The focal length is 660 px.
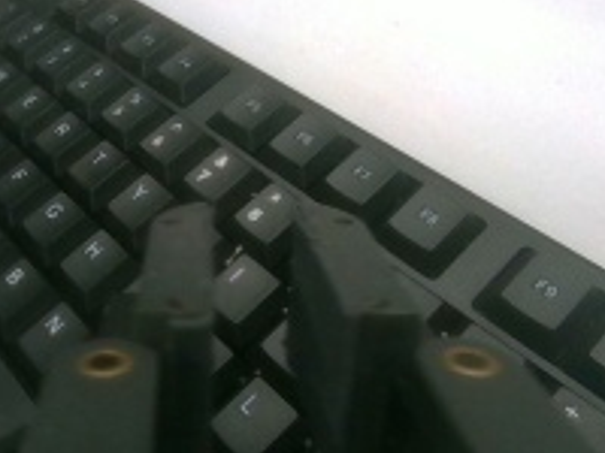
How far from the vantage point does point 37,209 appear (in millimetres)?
168

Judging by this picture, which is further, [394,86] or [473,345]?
[394,86]

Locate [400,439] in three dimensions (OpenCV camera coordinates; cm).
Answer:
(1.0, 2.3, 7.5)

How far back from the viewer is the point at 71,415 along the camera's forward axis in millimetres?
60

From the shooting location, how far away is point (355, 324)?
0.073 metres

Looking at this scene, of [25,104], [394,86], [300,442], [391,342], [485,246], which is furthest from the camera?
[394,86]

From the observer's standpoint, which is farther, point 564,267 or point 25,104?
point 25,104

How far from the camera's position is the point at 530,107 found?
7.94 inches

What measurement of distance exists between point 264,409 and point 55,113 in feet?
0.365

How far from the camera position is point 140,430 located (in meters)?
0.059

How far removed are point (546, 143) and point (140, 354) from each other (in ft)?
0.504

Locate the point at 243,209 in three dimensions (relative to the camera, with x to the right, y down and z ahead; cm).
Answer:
(-1.5, -0.4, 16.0)

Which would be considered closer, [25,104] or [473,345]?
[473,345]

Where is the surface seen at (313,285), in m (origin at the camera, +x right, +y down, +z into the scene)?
(0.001, 0.008, 0.089)

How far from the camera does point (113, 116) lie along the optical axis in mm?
182

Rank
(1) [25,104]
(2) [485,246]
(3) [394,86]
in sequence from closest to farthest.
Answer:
(2) [485,246] < (1) [25,104] < (3) [394,86]

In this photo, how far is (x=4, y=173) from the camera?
17.7 centimetres

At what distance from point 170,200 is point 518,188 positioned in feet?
0.302

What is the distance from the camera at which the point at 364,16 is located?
231 millimetres

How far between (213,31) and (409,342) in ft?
0.611

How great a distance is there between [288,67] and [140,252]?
0.303 feet

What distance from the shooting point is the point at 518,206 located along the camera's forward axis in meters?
0.182

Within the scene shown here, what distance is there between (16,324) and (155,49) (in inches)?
3.69
